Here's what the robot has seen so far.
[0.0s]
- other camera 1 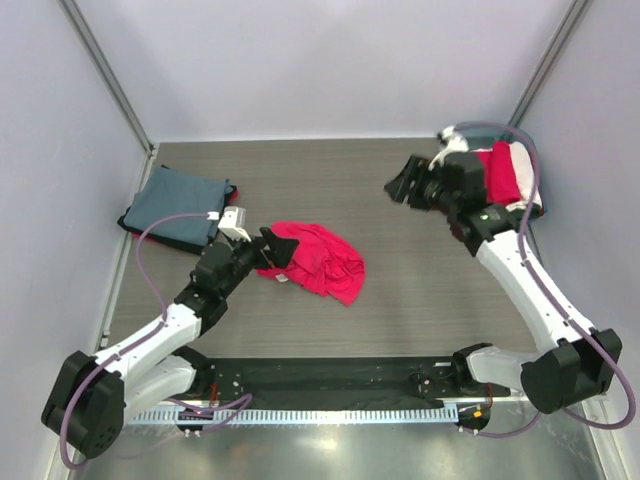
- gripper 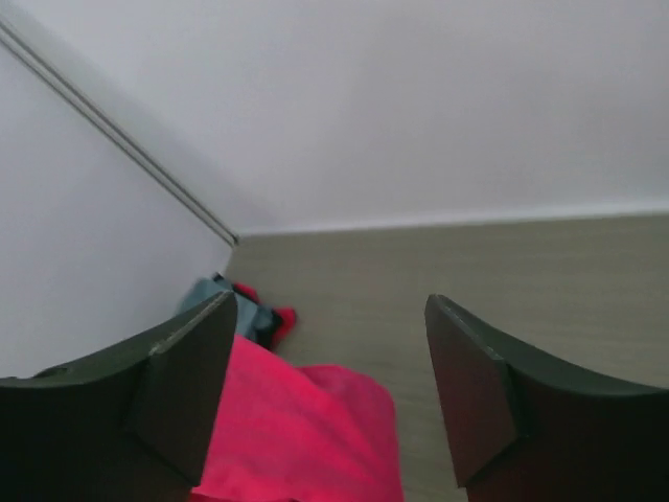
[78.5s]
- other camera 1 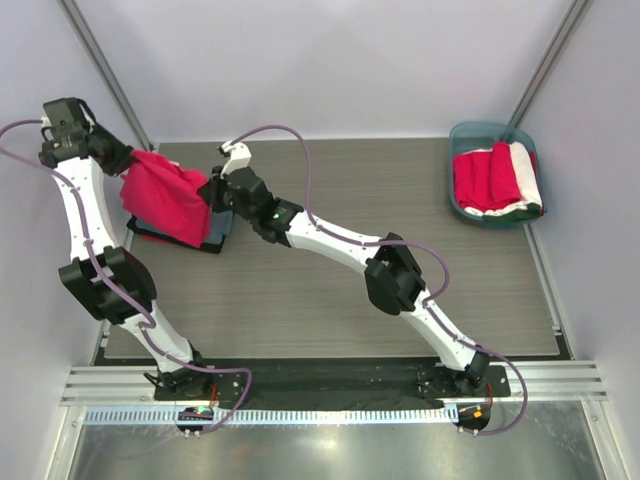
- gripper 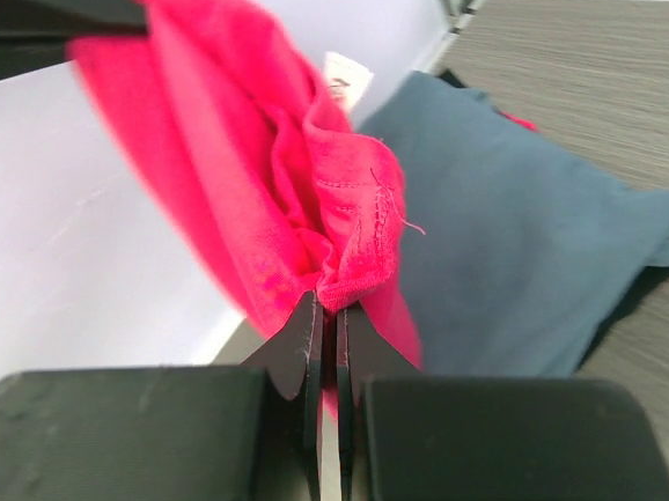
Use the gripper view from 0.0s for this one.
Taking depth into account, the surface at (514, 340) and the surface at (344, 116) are 56.9 centimetres apart.
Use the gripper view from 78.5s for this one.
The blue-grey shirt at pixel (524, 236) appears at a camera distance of 26.3 centimetres.
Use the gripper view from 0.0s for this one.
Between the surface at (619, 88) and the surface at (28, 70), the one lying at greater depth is the surface at (28, 70).
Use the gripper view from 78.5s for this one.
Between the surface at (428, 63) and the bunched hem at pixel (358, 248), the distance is 48.1 centimetres.
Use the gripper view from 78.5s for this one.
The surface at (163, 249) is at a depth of 45.4 centimetres.
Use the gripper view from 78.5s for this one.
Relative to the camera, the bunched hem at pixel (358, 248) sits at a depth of 12.4 centimetres.
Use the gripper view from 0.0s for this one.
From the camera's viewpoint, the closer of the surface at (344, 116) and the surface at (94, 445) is the surface at (94, 445).
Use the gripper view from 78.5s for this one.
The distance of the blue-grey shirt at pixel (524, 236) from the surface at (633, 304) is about 7.2 centimetres.
